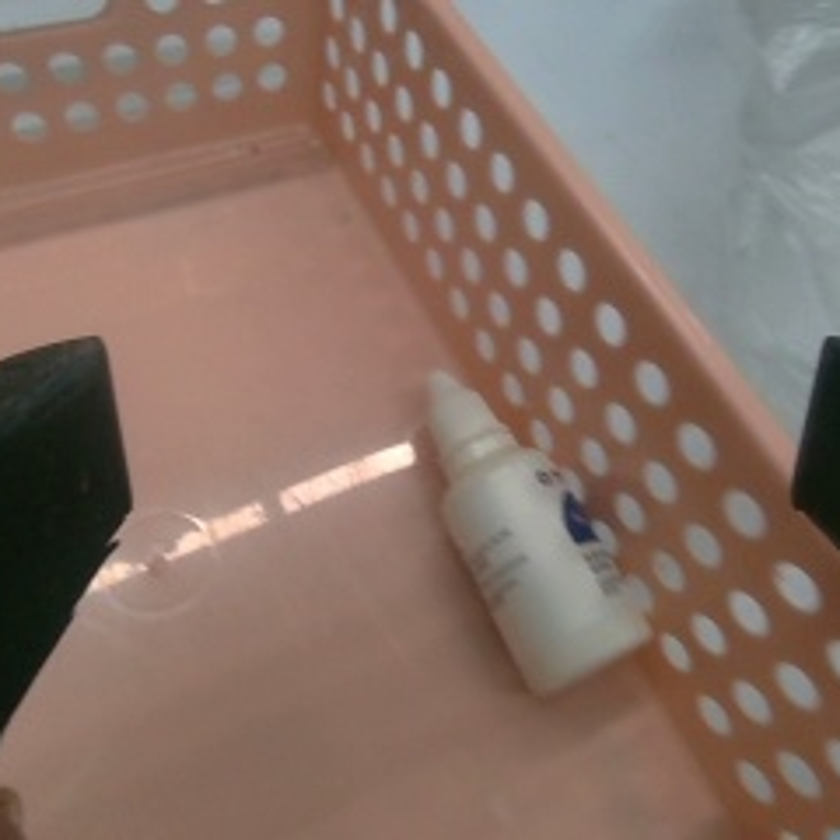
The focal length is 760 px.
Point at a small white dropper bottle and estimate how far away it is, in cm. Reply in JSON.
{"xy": [523, 540], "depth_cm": 17.1}
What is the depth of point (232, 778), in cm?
16.7
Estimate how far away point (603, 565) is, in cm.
16.9
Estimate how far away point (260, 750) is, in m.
0.170
